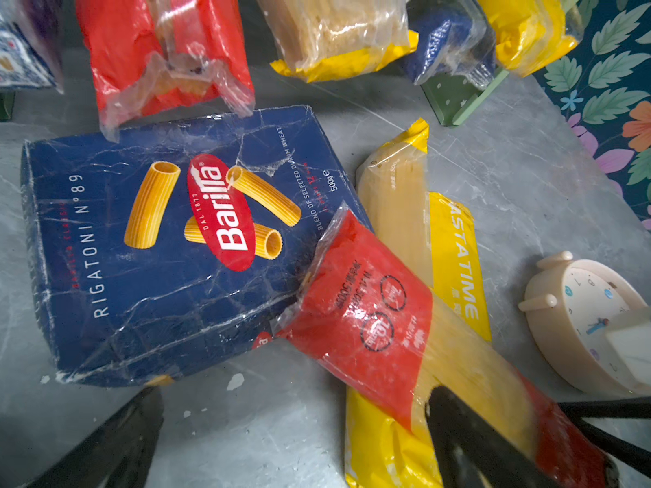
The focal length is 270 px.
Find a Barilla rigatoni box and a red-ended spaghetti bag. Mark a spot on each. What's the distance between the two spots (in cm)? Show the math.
Barilla rigatoni box: at (176, 222), depth ≈ 17.3 cm
Red-ended spaghetti bag: at (168, 48), depth ≈ 10.5 cm
Difference in the image plane ≈ 6.3 cm
Depth difference = 17.3 - 10.5 = 6.8 cm
Straight-line distance = √(difference in the image plane² + depth difference²) = √(6.3² + 6.8²) = 9.3 cm
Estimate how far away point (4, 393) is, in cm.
16.7
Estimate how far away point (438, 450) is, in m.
0.09
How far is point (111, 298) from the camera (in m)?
0.15
